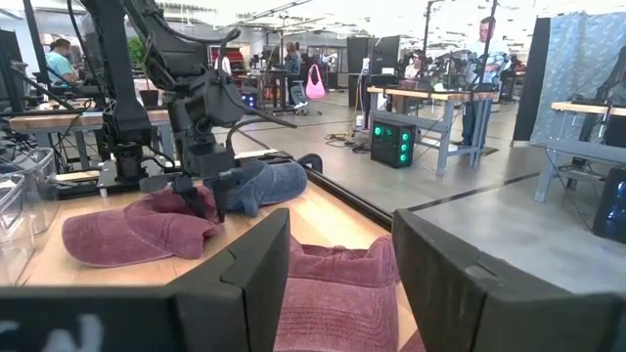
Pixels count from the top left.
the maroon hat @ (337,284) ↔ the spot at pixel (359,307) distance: 3 centimeters
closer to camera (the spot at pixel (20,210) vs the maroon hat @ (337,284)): the maroon hat @ (337,284)
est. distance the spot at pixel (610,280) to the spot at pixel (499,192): 139 centimeters
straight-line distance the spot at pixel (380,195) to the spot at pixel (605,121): 186 centimeters
